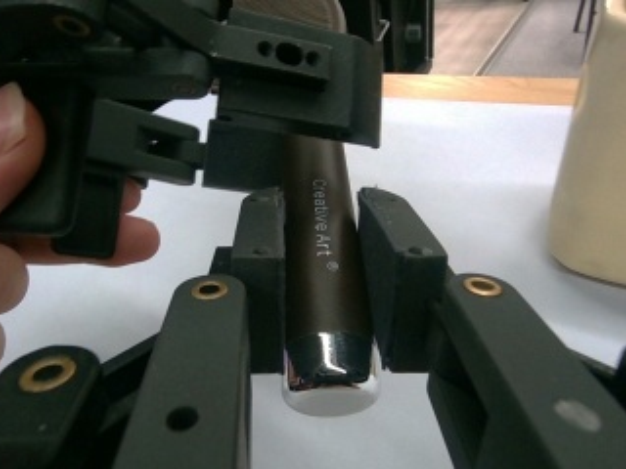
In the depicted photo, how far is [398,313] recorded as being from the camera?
7.6cm

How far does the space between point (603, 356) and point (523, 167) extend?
137 millimetres

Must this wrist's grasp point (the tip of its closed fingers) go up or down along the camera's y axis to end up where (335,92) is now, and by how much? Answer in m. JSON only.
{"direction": "up", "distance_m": 0.037}

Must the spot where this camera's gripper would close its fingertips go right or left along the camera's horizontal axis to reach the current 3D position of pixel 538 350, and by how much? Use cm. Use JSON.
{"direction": "right", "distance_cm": 2.7}

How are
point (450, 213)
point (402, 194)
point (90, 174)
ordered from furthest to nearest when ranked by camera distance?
point (402, 194), point (450, 213), point (90, 174)

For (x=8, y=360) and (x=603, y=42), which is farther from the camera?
(x=8, y=360)

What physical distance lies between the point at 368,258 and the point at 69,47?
69 mm

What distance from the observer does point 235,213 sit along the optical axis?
0.924ft

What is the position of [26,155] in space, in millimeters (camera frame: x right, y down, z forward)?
(-54, -15, 77)

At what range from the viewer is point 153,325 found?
21.8 centimetres

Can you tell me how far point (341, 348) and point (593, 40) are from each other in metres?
0.144

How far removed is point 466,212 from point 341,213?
0.174 metres

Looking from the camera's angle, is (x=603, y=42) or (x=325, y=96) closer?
(x=325, y=96)

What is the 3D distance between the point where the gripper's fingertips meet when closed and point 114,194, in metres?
0.075

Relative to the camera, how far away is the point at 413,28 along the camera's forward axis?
5.710 feet

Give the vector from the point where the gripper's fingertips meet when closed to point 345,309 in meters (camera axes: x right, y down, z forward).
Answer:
(0.003, 0.008, -0.029)

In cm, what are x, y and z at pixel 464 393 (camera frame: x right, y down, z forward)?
(2.4, 2.6, 6.9)

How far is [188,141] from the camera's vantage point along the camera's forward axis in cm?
14.3

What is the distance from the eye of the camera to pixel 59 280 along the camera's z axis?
10.07 inches

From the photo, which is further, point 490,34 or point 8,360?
point 490,34

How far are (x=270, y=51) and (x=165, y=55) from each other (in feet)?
0.069

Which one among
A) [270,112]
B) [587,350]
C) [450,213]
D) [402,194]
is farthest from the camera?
[402,194]

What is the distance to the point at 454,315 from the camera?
0.068 metres

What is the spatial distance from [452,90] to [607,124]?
0.900ft

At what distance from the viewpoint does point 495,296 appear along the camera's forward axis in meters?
0.070

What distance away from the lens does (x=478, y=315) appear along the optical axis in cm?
6.4

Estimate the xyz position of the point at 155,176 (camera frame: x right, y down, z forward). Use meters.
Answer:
(-0.053, -0.019, 0.140)
